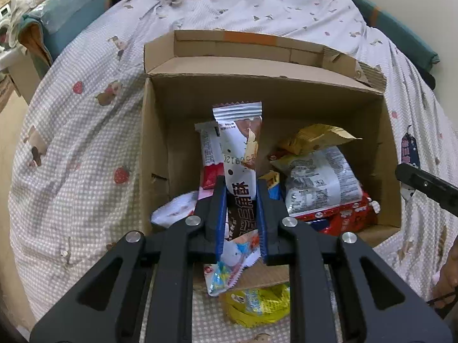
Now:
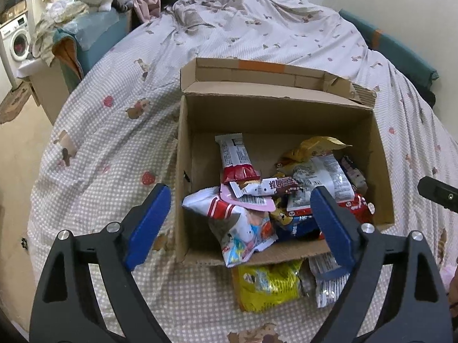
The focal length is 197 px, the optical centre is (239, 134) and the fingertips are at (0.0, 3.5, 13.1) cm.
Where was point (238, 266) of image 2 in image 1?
[224, 292]
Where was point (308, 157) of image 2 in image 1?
[308, 150]
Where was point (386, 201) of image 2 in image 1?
[393, 199]
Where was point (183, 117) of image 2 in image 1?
[147, 105]
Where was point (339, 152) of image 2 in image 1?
[346, 145]
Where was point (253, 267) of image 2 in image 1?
[242, 290]
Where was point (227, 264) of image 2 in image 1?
[210, 292]
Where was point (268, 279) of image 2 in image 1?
[259, 299]
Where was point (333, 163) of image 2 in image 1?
[337, 156]
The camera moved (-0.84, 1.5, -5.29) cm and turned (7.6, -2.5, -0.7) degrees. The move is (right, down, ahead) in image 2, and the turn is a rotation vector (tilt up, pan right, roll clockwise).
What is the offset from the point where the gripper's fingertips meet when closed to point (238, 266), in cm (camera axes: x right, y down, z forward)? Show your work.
Same point in image 1: (224, 292)
Lens distortion: too large to triangulate
Depth ≈ 15.3 cm
Right of the camera ≈ -0.1 cm
Down from the camera ≈ 12.2 cm
Offset = (right, down, depth) - fingertips = (-0.1, 12.2, 15.3) - (0.0, 3.5, 13.1) = (-0.1, 8.7, 2.2) cm
Would the fingertips close on that exact spot? no
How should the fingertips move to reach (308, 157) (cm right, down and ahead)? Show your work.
Same point in image 1: (308, 150)
Lens distortion: small
Corrected for the turn = (308, 150) rotated by (-7.6, 2.5, 0.7) degrees = (319, 178)
Disparity in y = 178 - 157 = 21 px
Pixels from centre = 178 - 134 = 44 px
Depth = (focal length × move down - pixels from centre × move ahead) / disparity = (197 × 1.5 - 44 × (-5.29)) / 21 = (295.5 - (-232.76)) / 21 = 528.26 / 21 = 25.2 cm
Right of the camera ≈ 9.3 cm
Down from the camera ≈ 3.1 cm
Offset = (right, down, depth) - fingertips = (9.3, 3.1, 25.2) - (0.0, 3.5, 13.1) = (9.3, -0.4, 12.1) cm
Would the fingertips close on that exact spot? no
